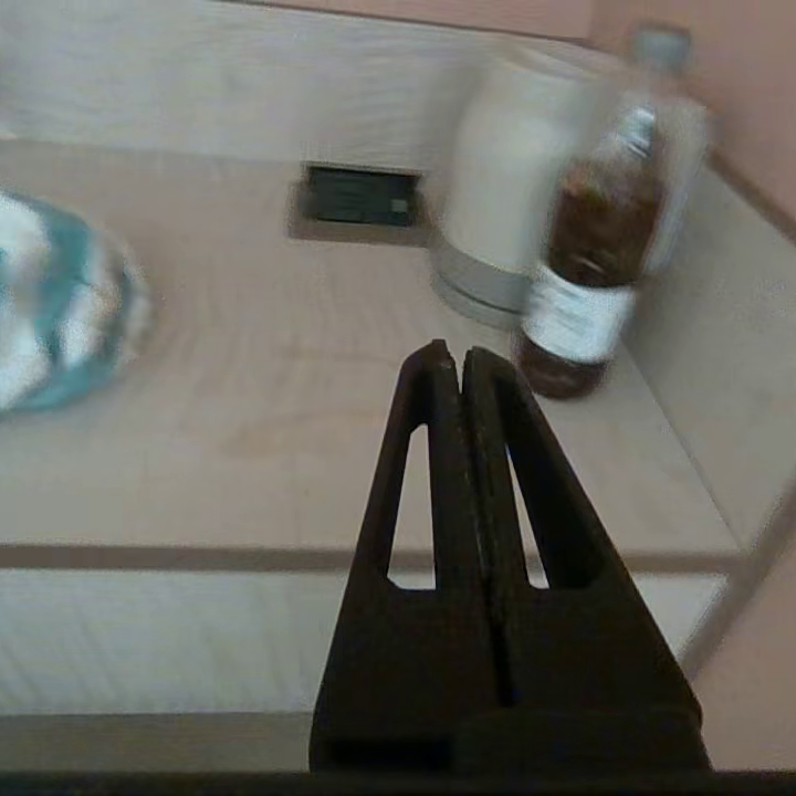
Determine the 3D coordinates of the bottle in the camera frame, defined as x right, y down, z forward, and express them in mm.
(108, -118, 386)
